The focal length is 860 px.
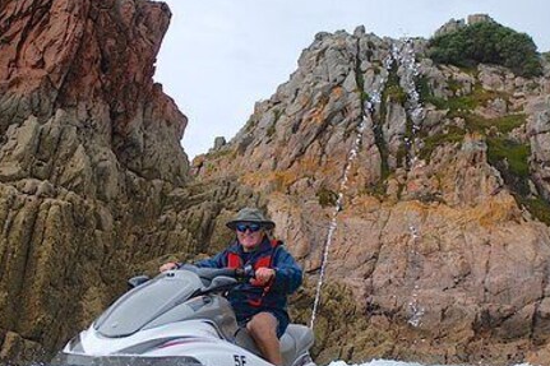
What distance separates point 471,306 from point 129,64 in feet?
70.4

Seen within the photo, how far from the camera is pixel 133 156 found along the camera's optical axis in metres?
28.6

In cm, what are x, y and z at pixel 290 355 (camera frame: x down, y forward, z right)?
(218, 1085, 19)

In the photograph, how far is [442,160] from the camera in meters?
48.2

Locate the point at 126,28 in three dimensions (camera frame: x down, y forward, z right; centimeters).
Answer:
(-519, 2950, -501)

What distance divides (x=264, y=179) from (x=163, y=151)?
1896 centimetres

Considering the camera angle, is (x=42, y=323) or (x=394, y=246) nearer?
(x=42, y=323)

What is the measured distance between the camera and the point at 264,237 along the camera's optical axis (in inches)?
439

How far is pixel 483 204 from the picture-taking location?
1794 inches

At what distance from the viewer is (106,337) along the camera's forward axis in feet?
30.1

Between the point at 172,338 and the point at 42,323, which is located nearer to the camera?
the point at 172,338

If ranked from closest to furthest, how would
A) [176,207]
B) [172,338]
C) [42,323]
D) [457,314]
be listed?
1. [172,338]
2. [42,323]
3. [176,207]
4. [457,314]

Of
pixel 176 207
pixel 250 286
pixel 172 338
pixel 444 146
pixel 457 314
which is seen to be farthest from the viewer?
pixel 444 146

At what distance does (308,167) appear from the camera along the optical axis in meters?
48.3

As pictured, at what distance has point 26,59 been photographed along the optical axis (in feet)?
83.7

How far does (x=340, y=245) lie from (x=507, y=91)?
22.4 meters

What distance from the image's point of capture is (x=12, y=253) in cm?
1998

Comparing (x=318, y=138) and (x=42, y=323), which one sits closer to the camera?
(x=42, y=323)

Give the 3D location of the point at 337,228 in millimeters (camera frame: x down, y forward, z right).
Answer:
(2413, 45183, 3254)

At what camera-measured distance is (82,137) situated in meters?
24.7

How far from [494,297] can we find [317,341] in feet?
46.9

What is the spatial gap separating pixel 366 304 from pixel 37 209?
983 inches

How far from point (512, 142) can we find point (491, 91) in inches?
328
